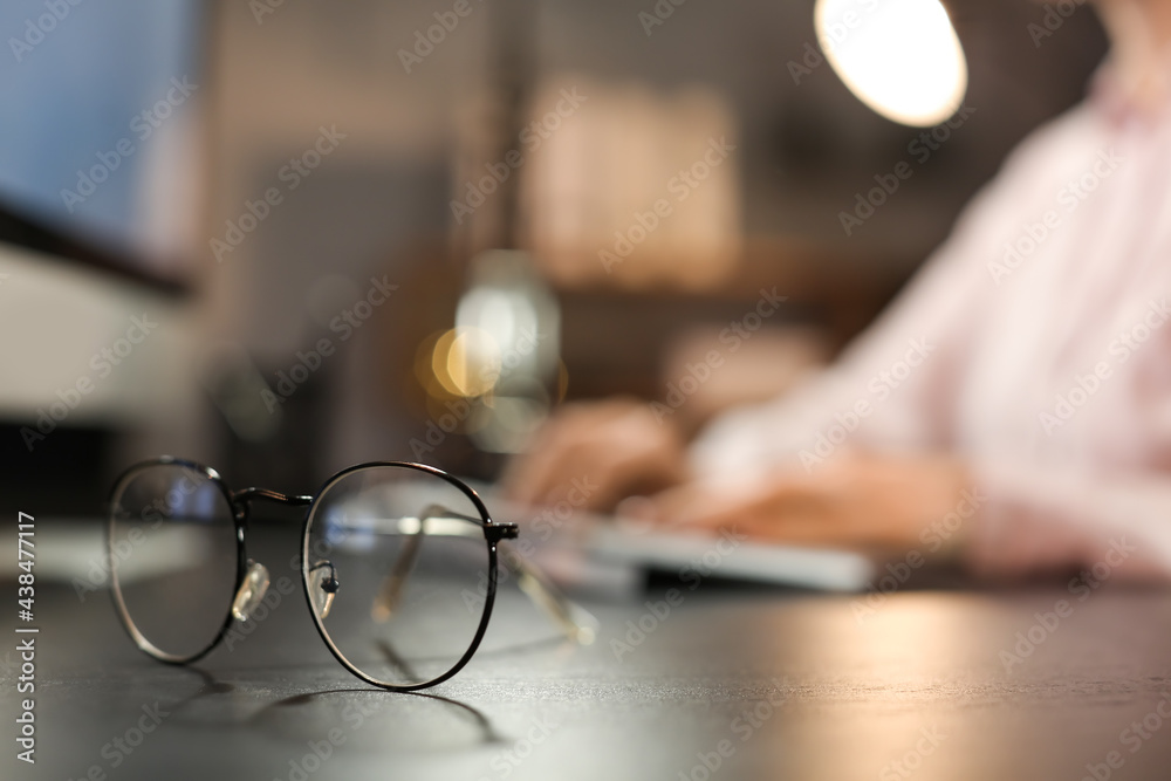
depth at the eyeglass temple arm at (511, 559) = 427 millimeters
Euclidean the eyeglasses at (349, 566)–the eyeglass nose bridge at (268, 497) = 32 millimeters
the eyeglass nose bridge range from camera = 381 millimeters
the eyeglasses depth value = 396 millimeters
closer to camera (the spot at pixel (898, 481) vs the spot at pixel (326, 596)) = The spot at pixel (326, 596)
